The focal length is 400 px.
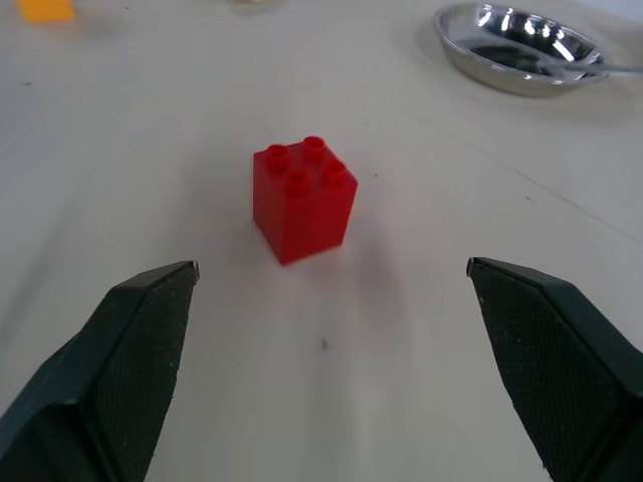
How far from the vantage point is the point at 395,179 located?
21.2cm

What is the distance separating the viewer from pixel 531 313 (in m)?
0.075

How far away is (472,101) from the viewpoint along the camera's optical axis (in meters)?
0.285

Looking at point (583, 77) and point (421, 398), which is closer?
point (421, 398)

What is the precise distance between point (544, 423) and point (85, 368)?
78 millimetres

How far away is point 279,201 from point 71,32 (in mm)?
249

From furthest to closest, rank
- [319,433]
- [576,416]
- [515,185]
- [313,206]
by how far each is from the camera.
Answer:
[515,185], [313,206], [319,433], [576,416]

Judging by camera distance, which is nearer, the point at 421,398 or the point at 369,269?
the point at 421,398

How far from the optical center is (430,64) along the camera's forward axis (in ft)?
1.053

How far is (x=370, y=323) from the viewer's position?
0.152 meters

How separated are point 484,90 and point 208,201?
23.2cm

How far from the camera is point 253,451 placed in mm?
114

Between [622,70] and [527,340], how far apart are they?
340 mm

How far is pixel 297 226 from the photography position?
155mm

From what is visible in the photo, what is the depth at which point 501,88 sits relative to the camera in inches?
11.88

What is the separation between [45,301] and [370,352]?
0.392 feet

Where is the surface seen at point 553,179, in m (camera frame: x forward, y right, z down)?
(0.230, 0.138, -0.034)

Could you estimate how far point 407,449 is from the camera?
12.1cm

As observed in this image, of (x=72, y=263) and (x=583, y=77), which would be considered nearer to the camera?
(x=72, y=263)

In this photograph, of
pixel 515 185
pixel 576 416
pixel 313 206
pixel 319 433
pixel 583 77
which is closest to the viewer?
pixel 576 416

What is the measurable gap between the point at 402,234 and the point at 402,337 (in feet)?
0.179

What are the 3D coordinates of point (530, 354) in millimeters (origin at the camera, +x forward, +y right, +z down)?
(76, 41, 23)

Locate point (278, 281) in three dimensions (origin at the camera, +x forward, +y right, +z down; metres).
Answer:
(0.162, -0.015, 0.018)
